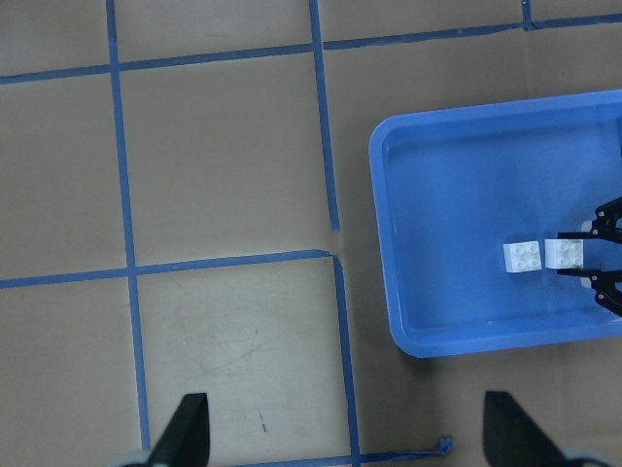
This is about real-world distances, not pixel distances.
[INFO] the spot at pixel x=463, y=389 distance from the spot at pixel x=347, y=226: 23.0 cm
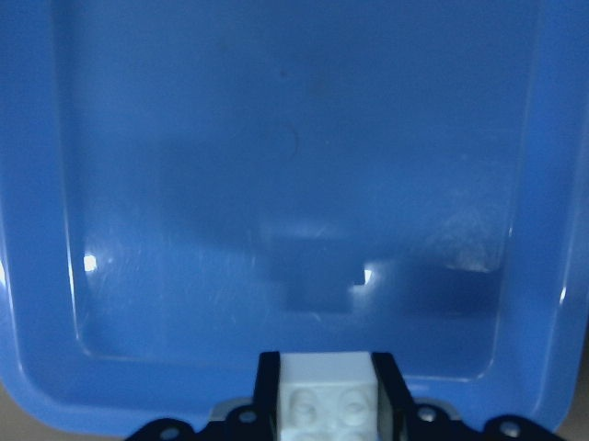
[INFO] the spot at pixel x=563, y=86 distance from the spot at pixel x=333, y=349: 16.4 cm
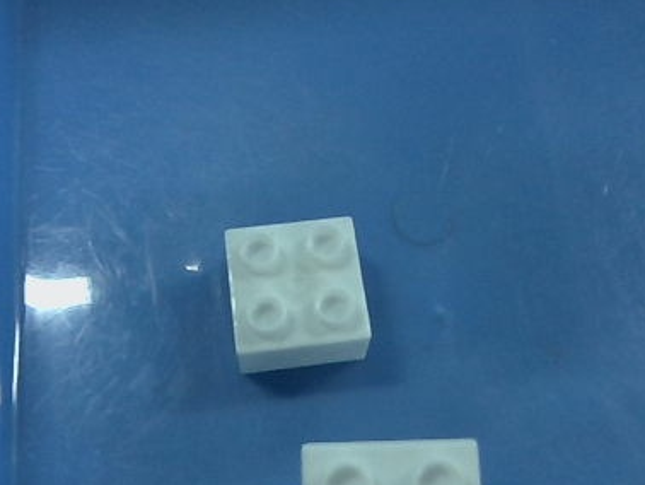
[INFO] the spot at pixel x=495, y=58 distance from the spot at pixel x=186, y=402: 13.8 cm
